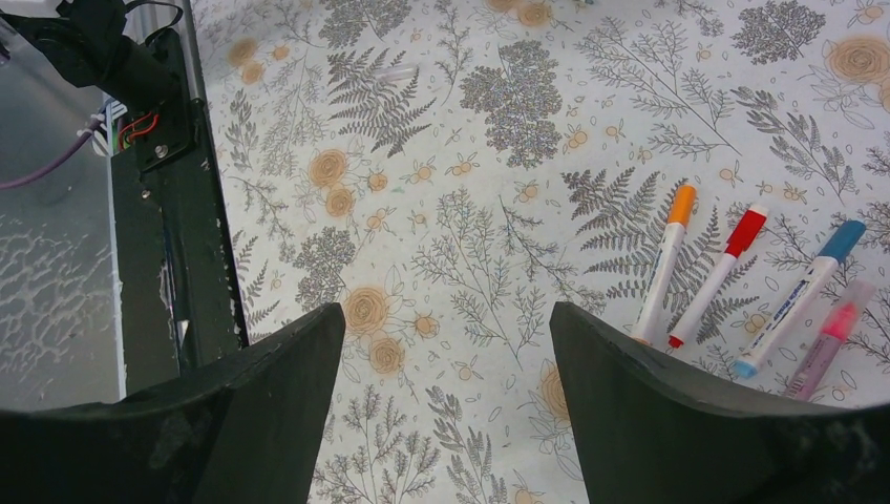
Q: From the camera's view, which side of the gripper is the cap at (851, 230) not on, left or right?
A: left
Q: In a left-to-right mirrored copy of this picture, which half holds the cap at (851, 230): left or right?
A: left
